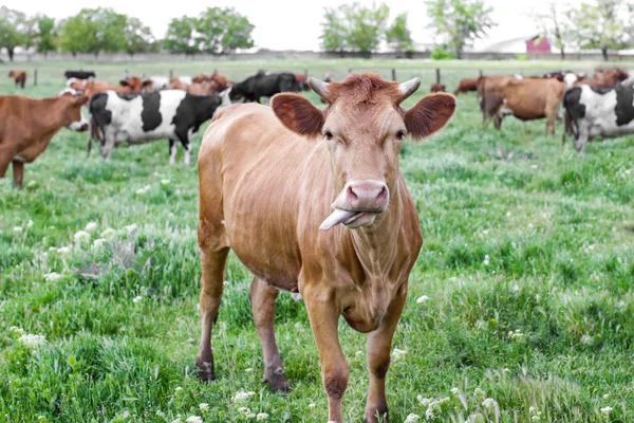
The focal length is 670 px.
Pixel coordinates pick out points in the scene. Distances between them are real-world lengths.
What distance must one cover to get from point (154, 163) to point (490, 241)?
890 cm

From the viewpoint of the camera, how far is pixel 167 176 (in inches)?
430

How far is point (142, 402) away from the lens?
11.8ft

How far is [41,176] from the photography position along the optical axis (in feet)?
35.6

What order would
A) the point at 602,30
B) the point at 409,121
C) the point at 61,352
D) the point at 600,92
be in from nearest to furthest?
the point at 409,121 → the point at 61,352 → the point at 600,92 → the point at 602,30

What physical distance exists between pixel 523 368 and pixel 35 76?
45761mm

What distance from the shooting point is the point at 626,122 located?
13.1m

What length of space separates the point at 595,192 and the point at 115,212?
589 cm

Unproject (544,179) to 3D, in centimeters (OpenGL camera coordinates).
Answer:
(309, 44, -912)

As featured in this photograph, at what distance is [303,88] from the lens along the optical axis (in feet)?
109

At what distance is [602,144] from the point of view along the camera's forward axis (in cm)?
1403

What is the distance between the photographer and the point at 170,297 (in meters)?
5.20

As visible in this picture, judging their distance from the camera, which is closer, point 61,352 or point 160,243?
point 61,352

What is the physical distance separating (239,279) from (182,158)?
379 inches

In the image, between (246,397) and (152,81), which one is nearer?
(246,397)

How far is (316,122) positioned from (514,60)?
74.7 meters

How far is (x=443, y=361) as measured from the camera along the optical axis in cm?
401

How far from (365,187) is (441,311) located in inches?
82.9

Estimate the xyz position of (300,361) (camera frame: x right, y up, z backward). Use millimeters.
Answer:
(-102, -933, -4191)

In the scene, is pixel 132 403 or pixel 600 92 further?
pixel 600 92

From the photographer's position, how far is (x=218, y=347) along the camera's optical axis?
4422 mm

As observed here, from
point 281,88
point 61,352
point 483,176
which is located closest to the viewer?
point 61,352

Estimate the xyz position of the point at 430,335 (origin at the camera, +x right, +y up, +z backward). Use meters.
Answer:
(0.72, -0.79, -4.27)
